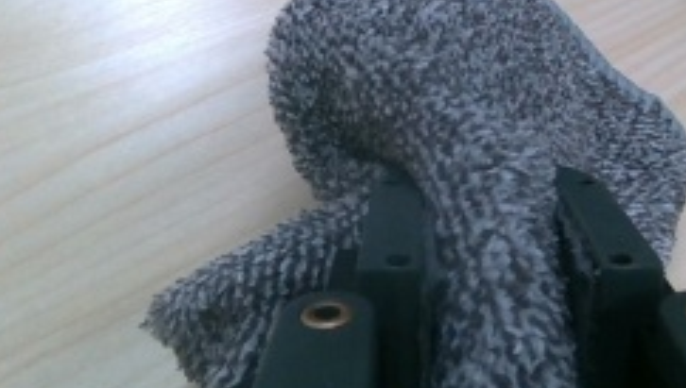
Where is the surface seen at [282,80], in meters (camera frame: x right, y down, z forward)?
(-0.011, -0.022, 0.119)

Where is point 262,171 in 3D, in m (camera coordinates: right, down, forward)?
(-0.021, -0.006, 0.167)

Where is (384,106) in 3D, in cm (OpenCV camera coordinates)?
(0.7, -1.4, 9.9)

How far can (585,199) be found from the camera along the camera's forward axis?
0.272 feet

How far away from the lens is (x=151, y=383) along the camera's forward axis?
133 mm

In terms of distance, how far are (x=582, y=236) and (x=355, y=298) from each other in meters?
0.030

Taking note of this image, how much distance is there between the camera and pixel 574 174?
91mm

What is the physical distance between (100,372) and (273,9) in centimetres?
12.5

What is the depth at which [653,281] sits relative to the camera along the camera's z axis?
0.067 meters

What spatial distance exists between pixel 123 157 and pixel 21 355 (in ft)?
0.176

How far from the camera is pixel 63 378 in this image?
13.2cm

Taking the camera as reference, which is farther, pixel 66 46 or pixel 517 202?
pixel 66 46

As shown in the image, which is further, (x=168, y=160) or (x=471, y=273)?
(x=168, y=160)

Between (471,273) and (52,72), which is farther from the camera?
(52,72)

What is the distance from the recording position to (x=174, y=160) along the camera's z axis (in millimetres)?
167

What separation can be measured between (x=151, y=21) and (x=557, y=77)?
13.3 centimetres

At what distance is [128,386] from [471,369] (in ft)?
0.281

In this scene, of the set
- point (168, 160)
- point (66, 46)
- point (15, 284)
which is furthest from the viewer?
point (66, 46)

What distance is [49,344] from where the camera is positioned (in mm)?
136

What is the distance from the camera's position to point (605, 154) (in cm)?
11.5

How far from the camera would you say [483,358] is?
0.234 feet

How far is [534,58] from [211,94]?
0.100 meters

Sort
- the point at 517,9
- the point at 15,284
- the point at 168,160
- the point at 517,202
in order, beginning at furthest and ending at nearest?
1. the point at 168,160
2. the point at 15,284
3. the point at 517,9
4. the point at 517,202
